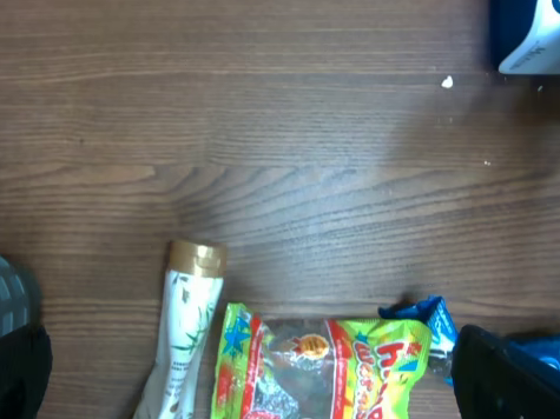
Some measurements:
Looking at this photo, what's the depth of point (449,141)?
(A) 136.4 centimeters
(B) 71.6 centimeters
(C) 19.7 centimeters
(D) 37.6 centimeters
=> D
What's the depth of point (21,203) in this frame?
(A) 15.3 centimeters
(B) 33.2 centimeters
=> B
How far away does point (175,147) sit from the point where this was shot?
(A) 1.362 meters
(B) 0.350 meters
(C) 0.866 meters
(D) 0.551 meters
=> B
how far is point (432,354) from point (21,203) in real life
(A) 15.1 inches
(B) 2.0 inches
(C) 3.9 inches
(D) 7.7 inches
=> A
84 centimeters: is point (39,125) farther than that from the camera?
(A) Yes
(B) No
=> B
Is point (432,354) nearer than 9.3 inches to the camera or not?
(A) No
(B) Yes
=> A
